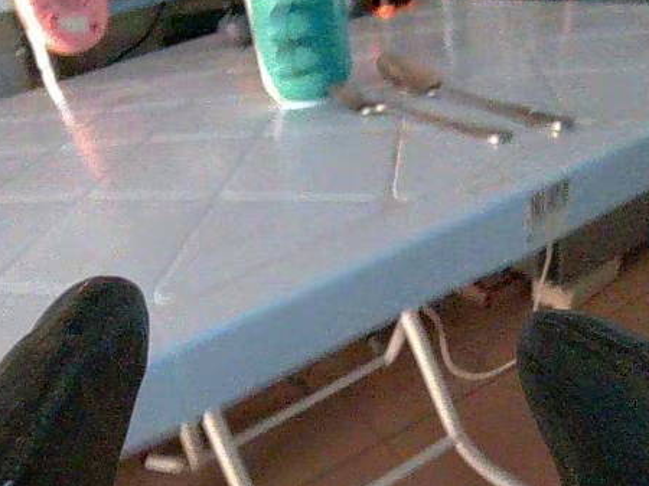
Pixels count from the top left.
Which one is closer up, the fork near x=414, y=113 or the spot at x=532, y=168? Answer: spot at x=532, y=168
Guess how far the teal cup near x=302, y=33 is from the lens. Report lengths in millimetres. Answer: 462
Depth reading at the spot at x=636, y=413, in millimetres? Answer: 73
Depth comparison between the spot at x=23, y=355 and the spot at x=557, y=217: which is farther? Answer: spot at x=557, y=217
